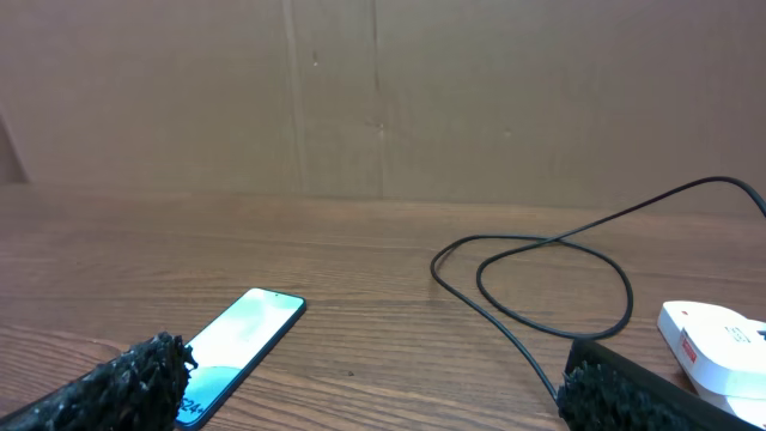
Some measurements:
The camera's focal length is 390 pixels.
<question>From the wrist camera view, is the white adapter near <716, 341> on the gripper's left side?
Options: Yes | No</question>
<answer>No</answer>
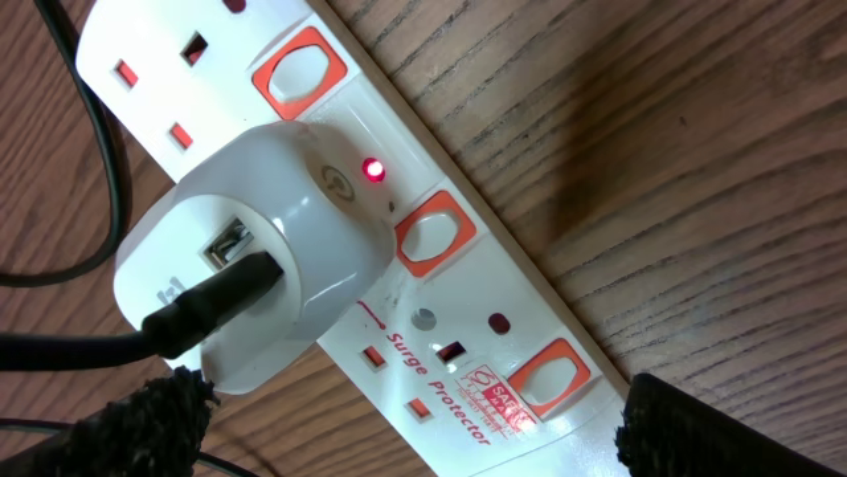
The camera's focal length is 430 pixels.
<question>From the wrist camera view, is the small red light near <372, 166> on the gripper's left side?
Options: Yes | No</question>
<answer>Yes</answer>
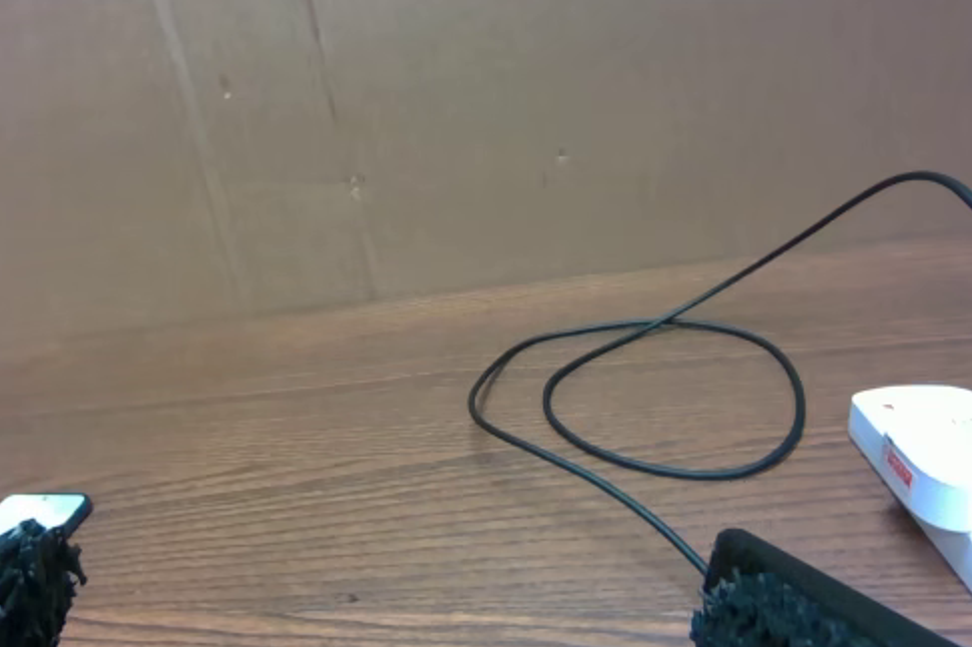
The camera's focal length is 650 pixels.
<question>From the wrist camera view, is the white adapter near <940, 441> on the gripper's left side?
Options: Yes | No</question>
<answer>No</answer>
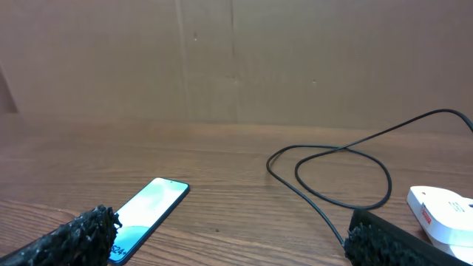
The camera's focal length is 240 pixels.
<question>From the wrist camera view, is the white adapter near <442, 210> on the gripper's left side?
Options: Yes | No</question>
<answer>No</answer>
